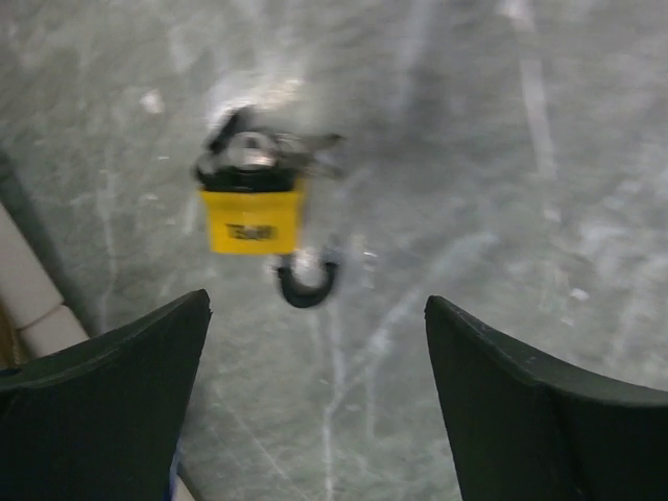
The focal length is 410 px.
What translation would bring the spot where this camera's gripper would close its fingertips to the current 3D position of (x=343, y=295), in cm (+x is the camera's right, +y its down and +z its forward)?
(1.2, 0.7, 9.1)

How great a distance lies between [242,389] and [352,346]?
0.260 feet

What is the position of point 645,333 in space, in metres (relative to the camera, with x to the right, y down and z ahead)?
(0.194, 0.050, 0.250)

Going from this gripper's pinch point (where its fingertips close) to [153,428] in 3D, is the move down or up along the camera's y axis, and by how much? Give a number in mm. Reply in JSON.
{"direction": "down", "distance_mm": 28}

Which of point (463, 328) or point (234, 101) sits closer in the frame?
point (463, 328)

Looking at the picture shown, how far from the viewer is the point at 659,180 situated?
8.40 inches

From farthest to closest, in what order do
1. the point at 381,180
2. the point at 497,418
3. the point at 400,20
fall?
the point at 381,180
the point at 400,20
the point at 497,418

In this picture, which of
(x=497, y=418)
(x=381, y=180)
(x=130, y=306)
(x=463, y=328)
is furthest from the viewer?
(x=130, y=306)

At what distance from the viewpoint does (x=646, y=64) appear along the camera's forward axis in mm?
193

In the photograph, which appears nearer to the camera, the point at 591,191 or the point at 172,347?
the point at 172,347

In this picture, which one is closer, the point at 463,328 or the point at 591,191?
the point at 463,328

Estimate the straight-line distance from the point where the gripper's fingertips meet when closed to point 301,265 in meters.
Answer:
0.085

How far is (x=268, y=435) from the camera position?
283mm

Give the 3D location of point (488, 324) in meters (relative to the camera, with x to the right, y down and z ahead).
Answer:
(0.095, 0.043, 0.248)

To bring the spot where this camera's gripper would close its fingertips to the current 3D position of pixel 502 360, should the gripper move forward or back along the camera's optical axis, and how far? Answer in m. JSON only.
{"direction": "back", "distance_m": 0.065}

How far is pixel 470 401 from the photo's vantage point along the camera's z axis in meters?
0.098

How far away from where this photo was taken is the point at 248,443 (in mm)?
285

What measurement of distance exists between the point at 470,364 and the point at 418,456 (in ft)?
0.745

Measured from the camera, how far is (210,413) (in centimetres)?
27.5

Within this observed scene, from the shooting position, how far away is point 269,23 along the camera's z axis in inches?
7.34

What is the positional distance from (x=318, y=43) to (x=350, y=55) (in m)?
0.016

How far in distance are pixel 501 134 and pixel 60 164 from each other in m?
0.228

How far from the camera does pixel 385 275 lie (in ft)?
0.772

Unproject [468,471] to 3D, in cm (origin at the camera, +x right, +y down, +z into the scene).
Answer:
(3.3, 5.4, 10.0)

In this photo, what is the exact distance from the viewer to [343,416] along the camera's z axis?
0.905ft

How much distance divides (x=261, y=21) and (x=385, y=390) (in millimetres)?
223

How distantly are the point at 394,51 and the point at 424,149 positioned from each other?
0.160 feet
